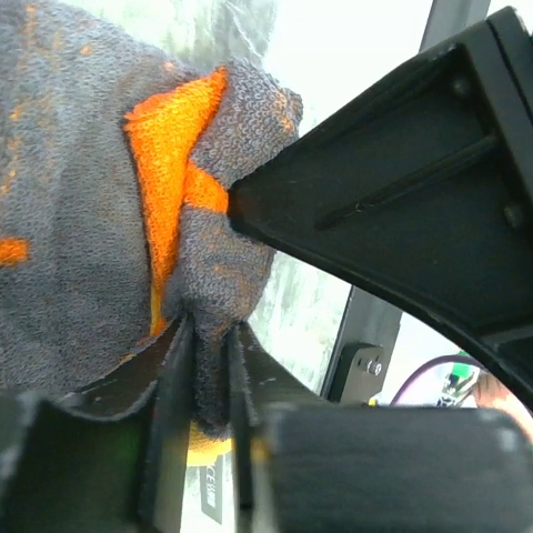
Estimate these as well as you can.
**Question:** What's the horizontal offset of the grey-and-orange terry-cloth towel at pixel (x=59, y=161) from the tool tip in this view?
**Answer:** To line the gripper up with the grey-and-orange terry-cloth towel at pixel (x=59, y=161), it needs to move 3.9 centimeters left.

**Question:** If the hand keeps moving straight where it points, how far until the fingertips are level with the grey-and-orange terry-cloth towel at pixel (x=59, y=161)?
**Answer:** In the gripper's forward direction, the gap from the tips to the grey-and-orange terry-cloth towel at pixel (x=59, y=161) measures 1.3 centimeters.

